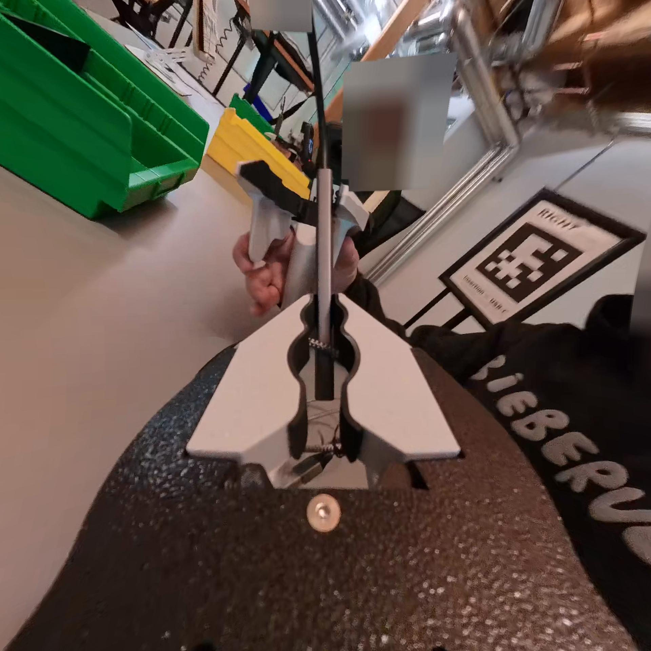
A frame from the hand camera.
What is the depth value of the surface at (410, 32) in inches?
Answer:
121.7 inches
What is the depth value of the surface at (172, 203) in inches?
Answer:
14.7 inches
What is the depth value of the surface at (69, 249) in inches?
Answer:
8.5 inches
